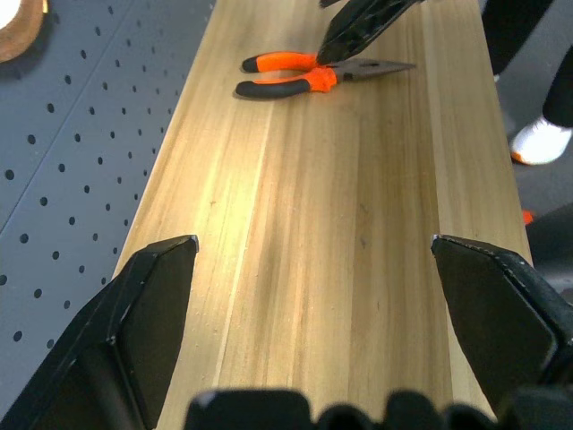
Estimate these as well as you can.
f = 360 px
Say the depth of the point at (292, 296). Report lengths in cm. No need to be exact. Roughly 26 centimetres.
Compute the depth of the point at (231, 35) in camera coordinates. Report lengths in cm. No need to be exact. Roughly 40 centimetres.
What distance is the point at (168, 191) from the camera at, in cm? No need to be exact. Roughly 31 centimetres.
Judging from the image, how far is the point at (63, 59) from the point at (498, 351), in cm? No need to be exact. Roughly 26 centimetres.
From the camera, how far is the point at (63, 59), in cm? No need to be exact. Roughly 21 centimetres.
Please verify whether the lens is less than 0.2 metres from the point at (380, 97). No.
